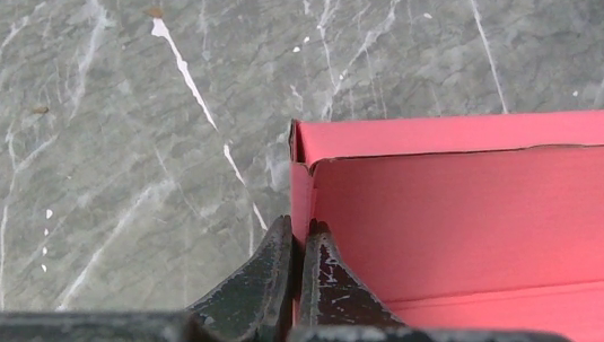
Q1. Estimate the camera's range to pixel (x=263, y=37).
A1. approximately 32.1 cm

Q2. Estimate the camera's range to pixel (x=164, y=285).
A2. approximately 25.3 cm

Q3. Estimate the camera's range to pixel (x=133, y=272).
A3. approximately 25.6 cm

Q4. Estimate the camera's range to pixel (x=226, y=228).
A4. approximately 26.5 cm

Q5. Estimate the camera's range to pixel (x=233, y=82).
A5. approximately 30.5 cm

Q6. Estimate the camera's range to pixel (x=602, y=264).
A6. approximately 17.9 cm

